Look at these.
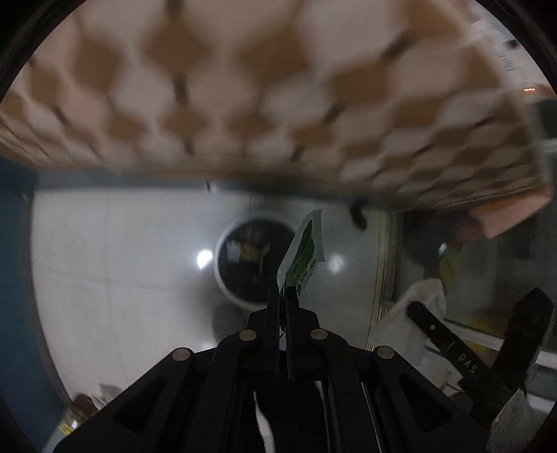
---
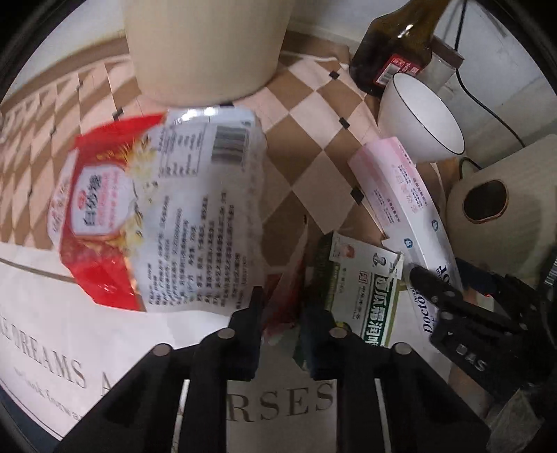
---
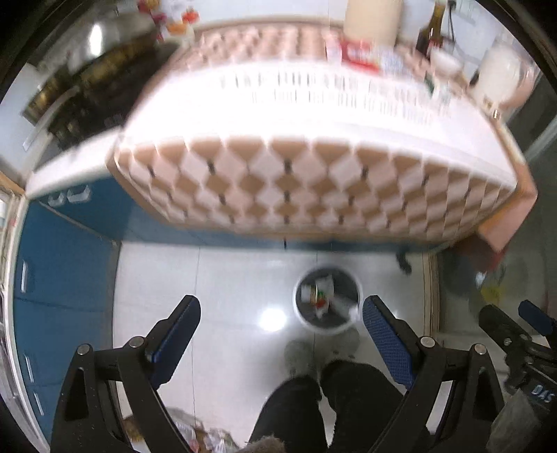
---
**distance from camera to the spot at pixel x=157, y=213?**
19.1 inches or so.

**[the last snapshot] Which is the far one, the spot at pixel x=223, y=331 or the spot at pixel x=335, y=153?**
That's the spot at pixel x=223, y=331.

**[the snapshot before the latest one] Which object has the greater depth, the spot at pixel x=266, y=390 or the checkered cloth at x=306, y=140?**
It would be the checkered cloth at x=306, y=140.

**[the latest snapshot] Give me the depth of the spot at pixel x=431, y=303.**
Roughly 32.2 inches.

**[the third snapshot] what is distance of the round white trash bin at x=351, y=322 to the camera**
Roughly 25.0 inches.

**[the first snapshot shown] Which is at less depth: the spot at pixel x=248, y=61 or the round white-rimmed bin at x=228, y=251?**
Pretty sure it's the spot at pixel x=248, y=61.

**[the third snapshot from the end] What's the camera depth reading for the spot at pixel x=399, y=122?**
Around 5.7 inches.

